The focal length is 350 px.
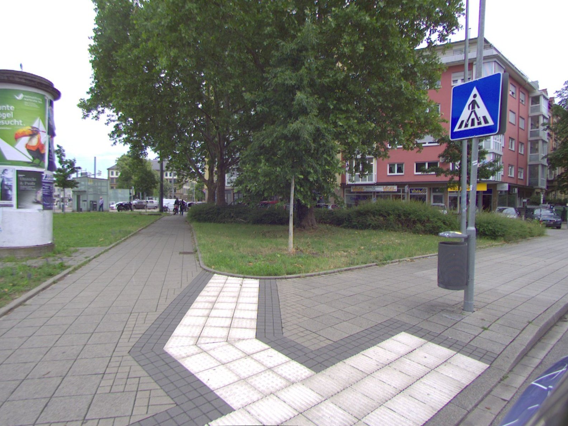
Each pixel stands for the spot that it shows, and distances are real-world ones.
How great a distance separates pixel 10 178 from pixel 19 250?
61.9 inches

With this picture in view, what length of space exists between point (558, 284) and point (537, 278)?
0.44 m

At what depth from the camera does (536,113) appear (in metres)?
44.6

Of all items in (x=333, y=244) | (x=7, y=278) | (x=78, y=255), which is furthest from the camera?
(x=333, y=244)

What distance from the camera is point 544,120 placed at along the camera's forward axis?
145ft

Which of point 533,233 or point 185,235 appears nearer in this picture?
point 185,235

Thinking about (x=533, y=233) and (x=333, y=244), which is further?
(x=533, y=233)

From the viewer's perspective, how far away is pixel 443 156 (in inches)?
729

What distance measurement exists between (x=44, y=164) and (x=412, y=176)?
36.1 meters

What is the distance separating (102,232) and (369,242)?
34.9 ft

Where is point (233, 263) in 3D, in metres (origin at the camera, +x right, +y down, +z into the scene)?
(-1.09, 1.04, 7.47)

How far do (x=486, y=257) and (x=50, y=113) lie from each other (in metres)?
12.2

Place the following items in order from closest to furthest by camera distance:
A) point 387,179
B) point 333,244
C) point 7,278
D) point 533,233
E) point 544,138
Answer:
point 7,278, point 333,244, point 533,233, point 387,179, point 544,138

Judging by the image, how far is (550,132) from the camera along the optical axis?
1819 inches

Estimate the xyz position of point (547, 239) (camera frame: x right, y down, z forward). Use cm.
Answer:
(1283, 122, 1817)

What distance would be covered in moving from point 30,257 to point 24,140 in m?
2.59

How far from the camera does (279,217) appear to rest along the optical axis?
2074 centimetres

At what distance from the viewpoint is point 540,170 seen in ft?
146

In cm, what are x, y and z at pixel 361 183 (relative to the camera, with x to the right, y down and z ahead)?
(876, -322, 4075)

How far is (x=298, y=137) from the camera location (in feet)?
27.9

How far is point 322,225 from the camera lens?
17737 mm

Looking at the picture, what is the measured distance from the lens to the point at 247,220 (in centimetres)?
2181

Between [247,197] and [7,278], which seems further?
[247,197]
